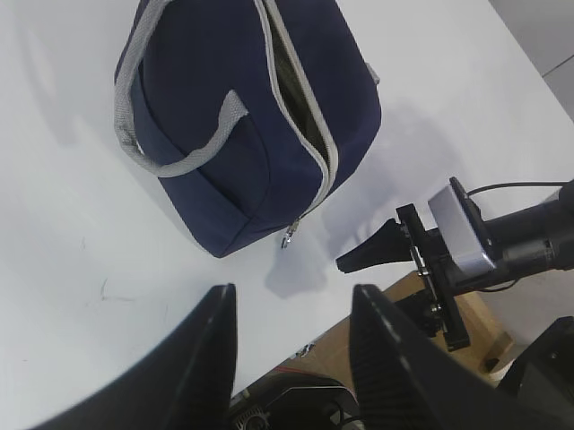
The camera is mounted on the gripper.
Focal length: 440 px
- Can you tell how far the surface at 543,323 is from the camera in millimetres?
- 1338 millimetres
- How far from the camera would you say the surface at 157,229 is in millimetres?
- 461 millimetres
- I wonder if the surface at 90,225 is further away from the camera than the surface at 479,33. True or false?
- false
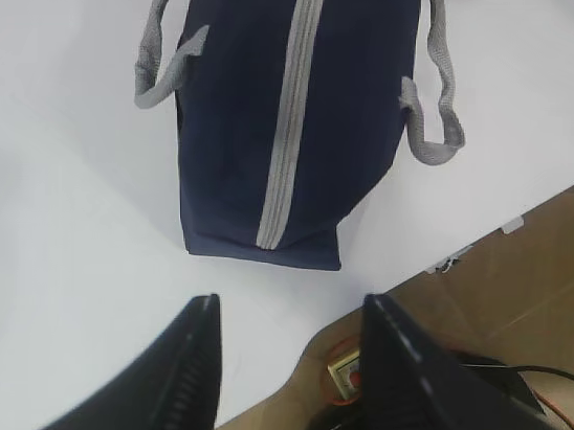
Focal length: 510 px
- Can you tell how far the surface at 500,329 is from the camera in millimetres?
- 1220 millimetres
- How far from the camera would you say the surface at 561,209 is in millimetres?
- 1306 millimetres
- I wonder if the surface at 352,183 is further away from the camera than the surface at 565,48. True or false?
- false
